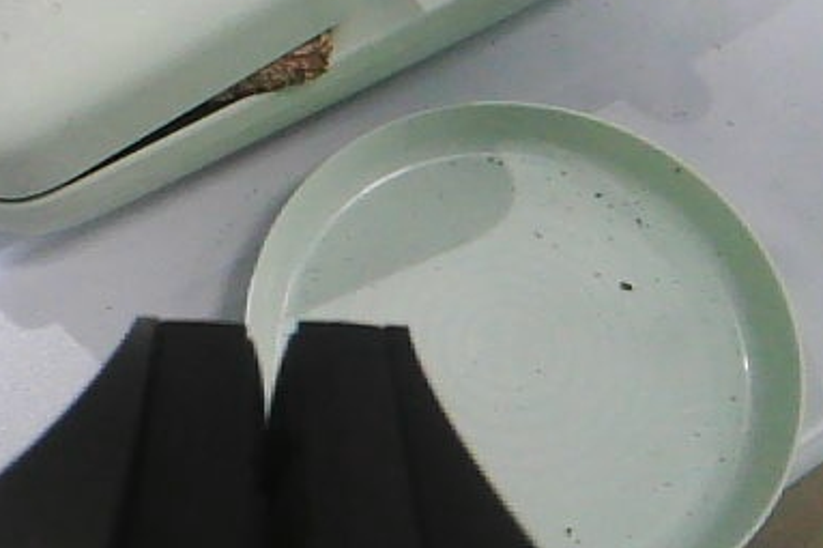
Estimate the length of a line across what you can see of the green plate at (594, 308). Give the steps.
Physical span ≈ 18.3 cm
Edges: (329, 161), (778, 493)
Apparent span = √((778 − 329)² + (493 − 161)²) = 558 px
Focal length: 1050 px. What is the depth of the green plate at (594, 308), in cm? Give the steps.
Distance from the camera = focal length × physical span / apparent span = 1050 × 18.3 / 558 = 34.4 cm
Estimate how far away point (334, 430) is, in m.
0.092
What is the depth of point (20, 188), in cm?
34.0
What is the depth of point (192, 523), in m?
0.080
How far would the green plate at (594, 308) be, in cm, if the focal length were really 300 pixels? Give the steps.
Distance from the camera = focal length × physical span / apparent span = 300 × 18.3 / 558 = 9.8 cm
